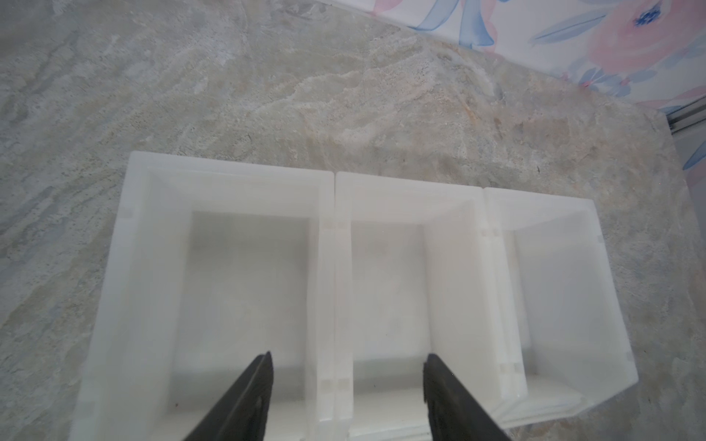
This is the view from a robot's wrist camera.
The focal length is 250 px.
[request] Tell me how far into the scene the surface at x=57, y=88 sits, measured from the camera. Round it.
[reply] 21 centimeters
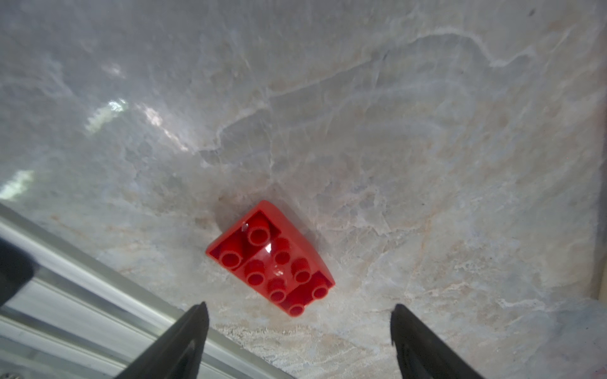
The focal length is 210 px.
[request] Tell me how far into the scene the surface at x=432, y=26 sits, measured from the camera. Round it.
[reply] 9 centimeters
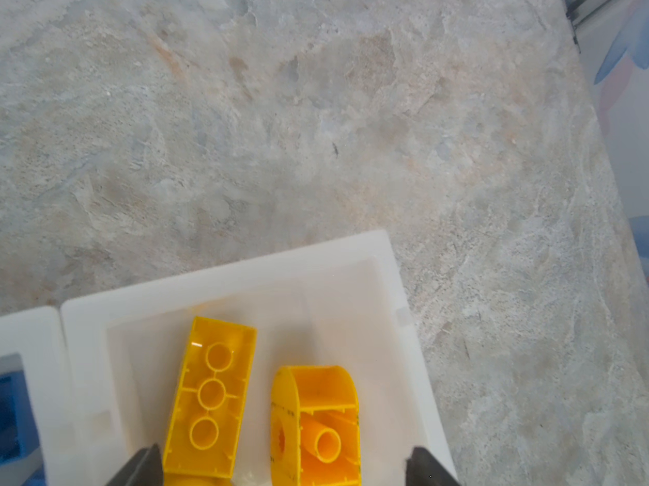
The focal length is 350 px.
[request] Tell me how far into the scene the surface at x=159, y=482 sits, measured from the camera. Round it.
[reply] 8 centimeters
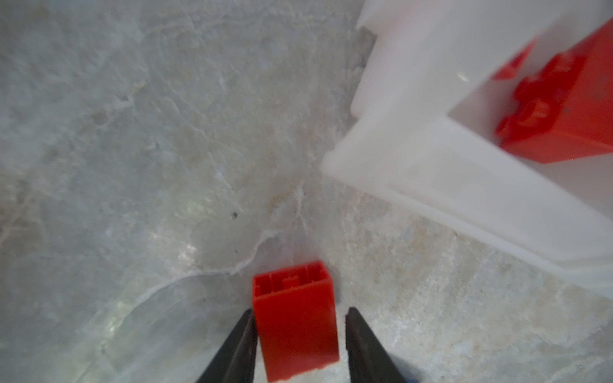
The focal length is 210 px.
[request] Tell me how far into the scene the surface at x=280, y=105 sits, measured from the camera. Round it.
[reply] 8 centimeters
